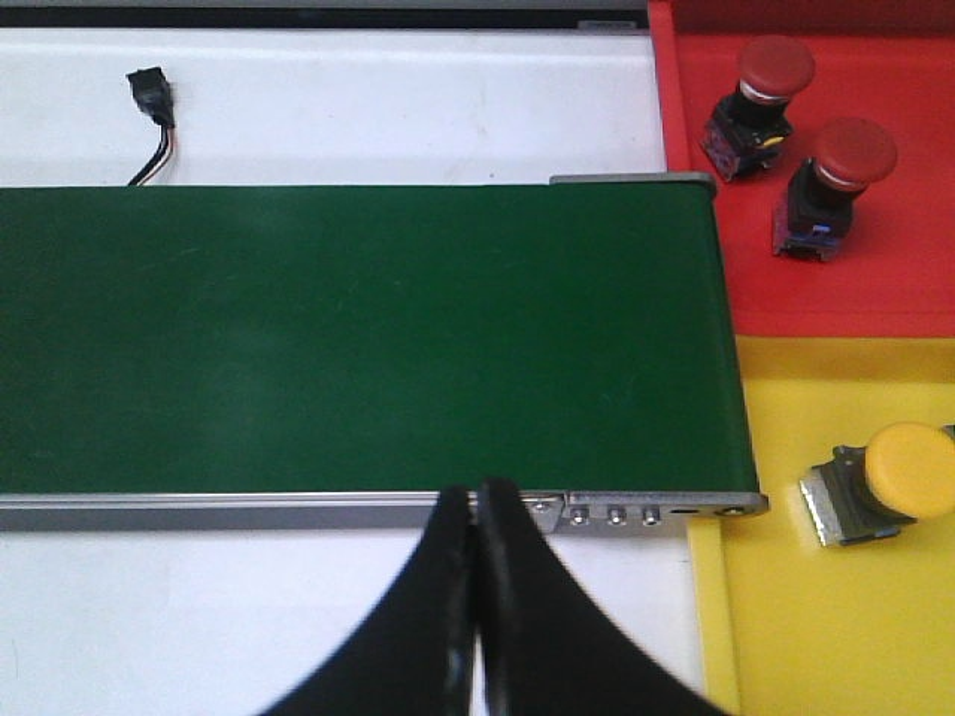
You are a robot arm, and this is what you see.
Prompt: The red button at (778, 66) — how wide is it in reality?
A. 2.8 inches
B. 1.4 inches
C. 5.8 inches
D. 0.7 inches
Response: B. 1.4 inches

